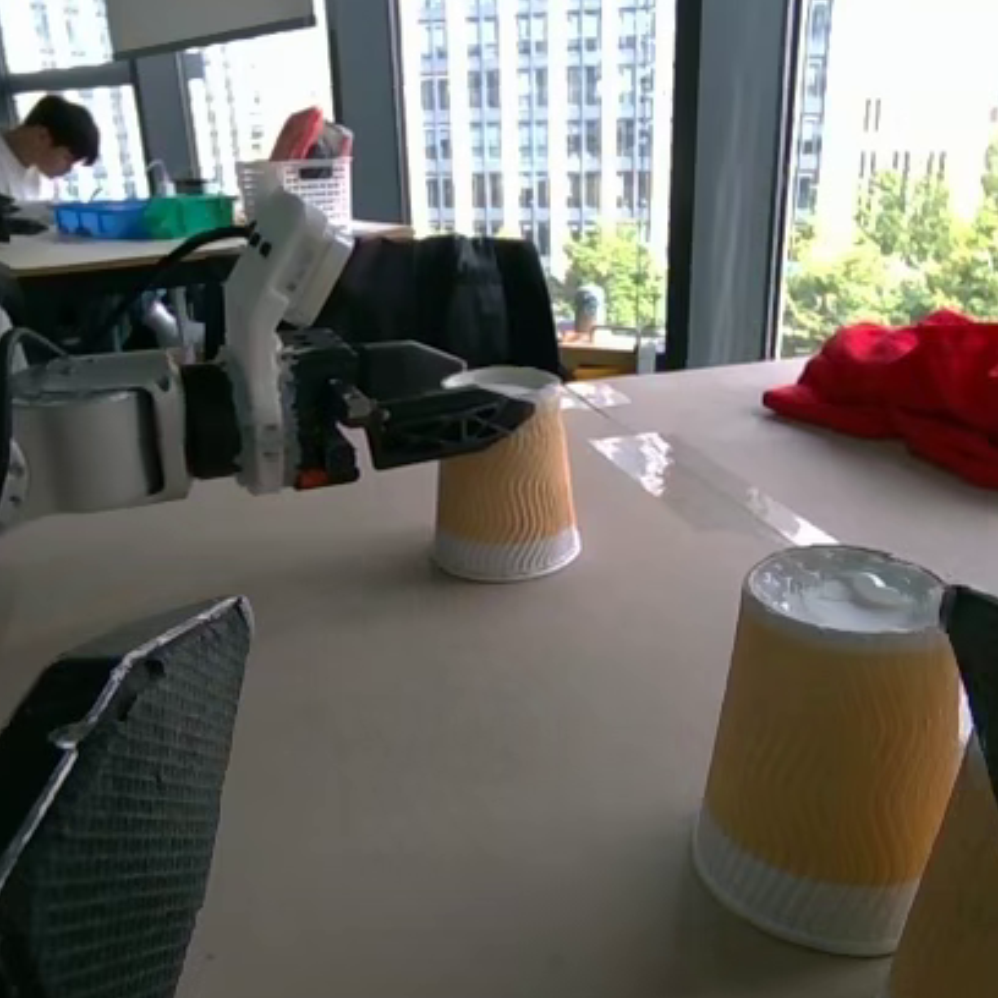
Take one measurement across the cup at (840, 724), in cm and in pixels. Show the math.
Physical span ≈ 10.4 cm
Opposite edges: (798, 942), (874, 551)
Span in the image = √((874 − 798)² + (942 − 551)²) = 398 px
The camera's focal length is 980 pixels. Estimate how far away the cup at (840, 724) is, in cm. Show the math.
Depth = focal length × physical span ÷ span in the image = 980 × 10.4 ÷ 398 = 25.6 cm
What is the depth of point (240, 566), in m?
0.460
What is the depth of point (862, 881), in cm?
24.0
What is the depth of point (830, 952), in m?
0.246
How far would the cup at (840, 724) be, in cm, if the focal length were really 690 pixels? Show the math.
Depth = focal length × physical span ÷ span in the image = 690 × 10.4 ÷ 398 = 18.0 cm
